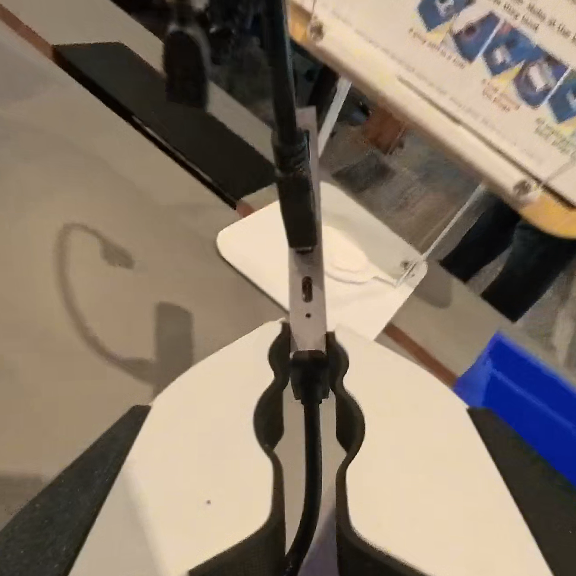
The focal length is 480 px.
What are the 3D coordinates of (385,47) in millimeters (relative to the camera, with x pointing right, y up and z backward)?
(74, 171, -389)

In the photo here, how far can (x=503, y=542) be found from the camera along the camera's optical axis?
2.40 inches

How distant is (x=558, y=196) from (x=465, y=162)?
0.07m

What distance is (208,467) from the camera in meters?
0.08

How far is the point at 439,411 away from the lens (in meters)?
0.09

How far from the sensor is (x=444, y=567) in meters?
0.06

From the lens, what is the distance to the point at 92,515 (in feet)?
0.22

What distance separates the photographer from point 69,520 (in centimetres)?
6.8

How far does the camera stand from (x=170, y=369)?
1.069 feet

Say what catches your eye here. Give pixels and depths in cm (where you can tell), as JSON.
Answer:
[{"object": "black USB cable", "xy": [279, 44]}, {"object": "slim grey USB hub", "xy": [309, 285], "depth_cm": 13.8}]

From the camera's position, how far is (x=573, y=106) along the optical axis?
0.35 meters

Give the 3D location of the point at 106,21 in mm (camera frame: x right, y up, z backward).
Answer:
(-212, 302, -644)

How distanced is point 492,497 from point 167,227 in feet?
1.28
